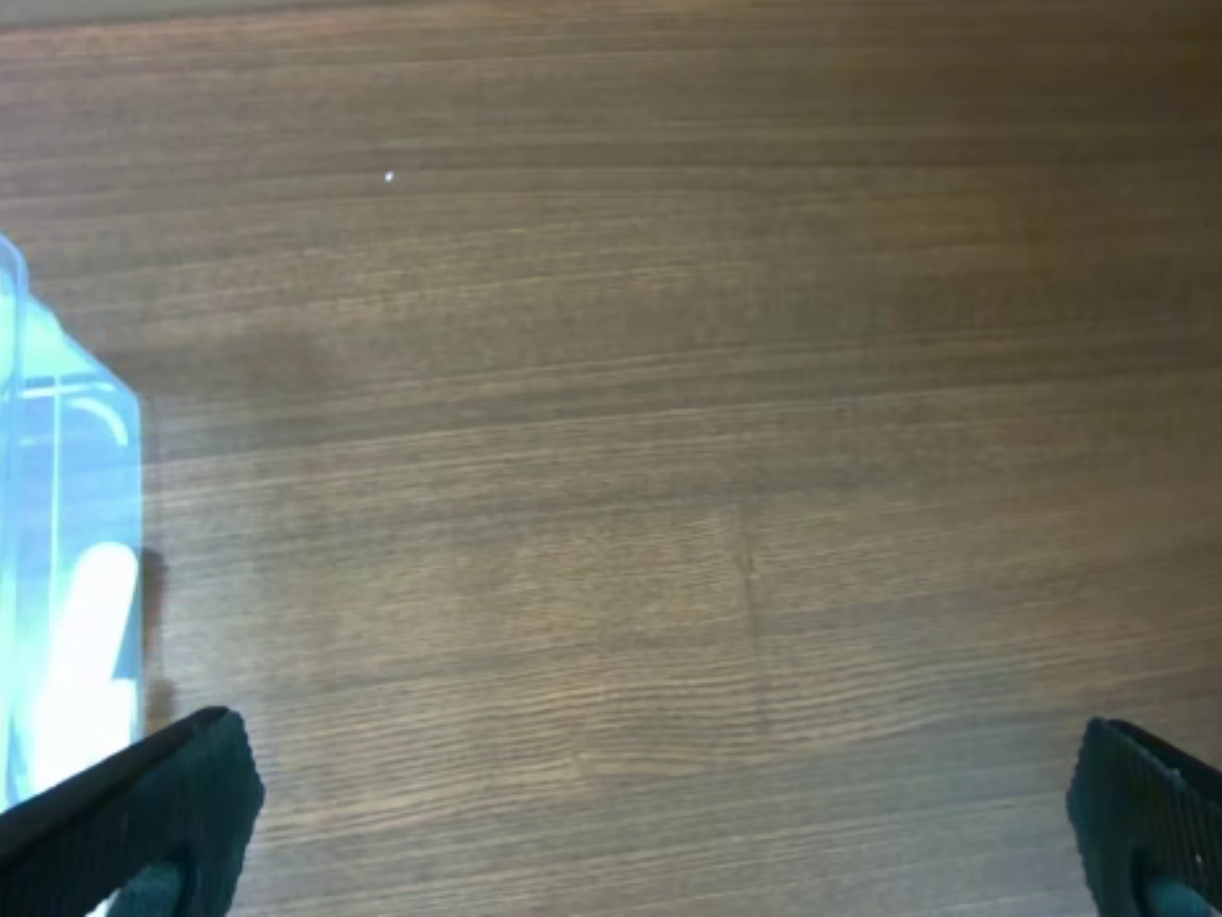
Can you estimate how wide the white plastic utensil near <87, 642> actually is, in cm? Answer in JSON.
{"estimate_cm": 2.5}
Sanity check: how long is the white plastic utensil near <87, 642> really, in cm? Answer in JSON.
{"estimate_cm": 5.2}
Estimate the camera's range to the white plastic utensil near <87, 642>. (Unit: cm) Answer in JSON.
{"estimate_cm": 30.4}
